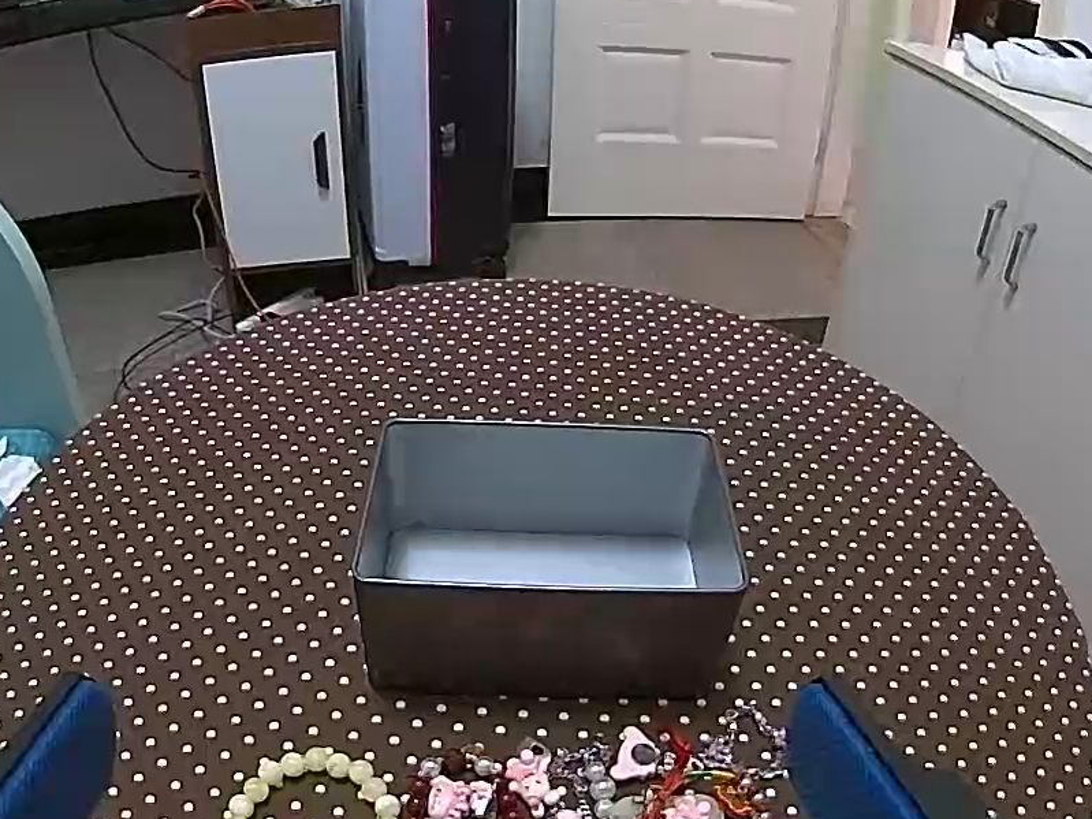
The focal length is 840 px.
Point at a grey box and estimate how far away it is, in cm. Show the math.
Position in the image: (521, 557)
Opposite edges: (547, 695), (554, 424)
Apparent size = √((554 − 547)² + (695 − 424)²) = 271 px
Physical size ≈ 11.8 cm
Distance from the camera = focal length × physical size ÷ apparent size = 840 × 11.8 ÷ 271 = 36.6 cm
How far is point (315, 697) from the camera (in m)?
0.336
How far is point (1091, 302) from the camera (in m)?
0.829
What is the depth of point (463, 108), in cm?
175.0
